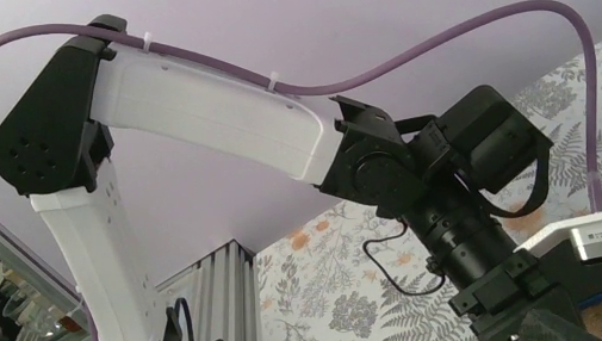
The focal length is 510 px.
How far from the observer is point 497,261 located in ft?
1.26

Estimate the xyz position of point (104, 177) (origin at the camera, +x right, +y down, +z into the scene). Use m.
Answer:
(-0.161, 0.005, 0.407)

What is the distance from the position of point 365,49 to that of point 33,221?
57.3 cm

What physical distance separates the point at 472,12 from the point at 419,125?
32.9 centimetres

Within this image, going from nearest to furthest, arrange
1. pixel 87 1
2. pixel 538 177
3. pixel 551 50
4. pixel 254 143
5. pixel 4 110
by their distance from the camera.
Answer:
pixel 254 143 < pixel 538 177 < pixel 87 1 < pixel 4 110 < pixel 551 50

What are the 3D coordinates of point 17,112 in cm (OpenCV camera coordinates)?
(-19.6, -4.0, 33.6)

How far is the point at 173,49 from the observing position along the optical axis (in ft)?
1.22

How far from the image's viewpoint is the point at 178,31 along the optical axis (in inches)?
26.42

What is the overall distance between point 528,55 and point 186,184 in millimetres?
532

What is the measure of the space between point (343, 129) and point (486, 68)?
0.45 meters

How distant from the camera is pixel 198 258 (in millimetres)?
856

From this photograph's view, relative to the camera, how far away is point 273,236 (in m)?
0.85

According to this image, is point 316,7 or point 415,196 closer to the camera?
point 415,196

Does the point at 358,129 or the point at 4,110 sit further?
the point at 4,110

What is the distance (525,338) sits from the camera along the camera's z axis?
97 mm

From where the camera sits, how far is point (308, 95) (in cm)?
40.4

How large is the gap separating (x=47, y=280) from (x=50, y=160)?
55.9 centimetres

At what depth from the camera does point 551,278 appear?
14.44 inches

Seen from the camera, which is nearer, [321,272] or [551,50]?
[321,272]

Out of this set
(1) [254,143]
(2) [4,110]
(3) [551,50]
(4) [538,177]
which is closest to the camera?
(1) [254,143]

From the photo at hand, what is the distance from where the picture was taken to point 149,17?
65.7 centimetres

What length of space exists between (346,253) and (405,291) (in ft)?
0.39

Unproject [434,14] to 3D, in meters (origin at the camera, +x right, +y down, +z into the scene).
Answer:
(0.178, -0.210, 0.704)
